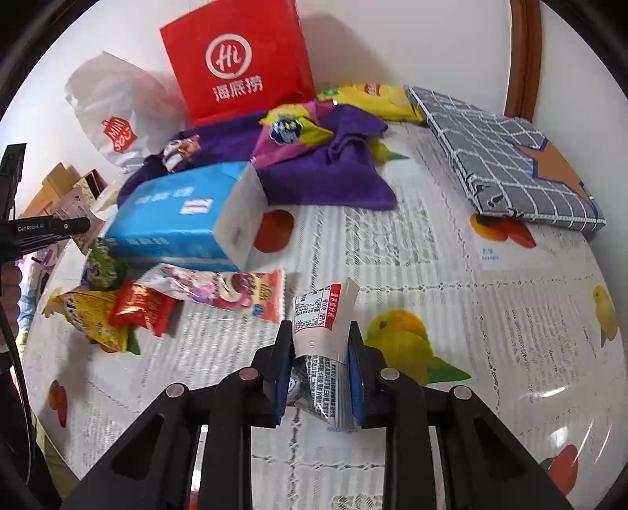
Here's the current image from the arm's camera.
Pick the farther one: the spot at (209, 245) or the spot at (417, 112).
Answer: The spot at (417, 112)
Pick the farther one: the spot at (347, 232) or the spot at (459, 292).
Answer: The spot at (347, 232)
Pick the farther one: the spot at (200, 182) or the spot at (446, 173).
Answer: The spot at (446, 173)
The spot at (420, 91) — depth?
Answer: Around 29.7 cm
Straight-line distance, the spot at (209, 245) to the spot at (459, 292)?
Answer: Around 18.4 cm
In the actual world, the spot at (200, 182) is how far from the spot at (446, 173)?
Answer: Around 25.7 cm
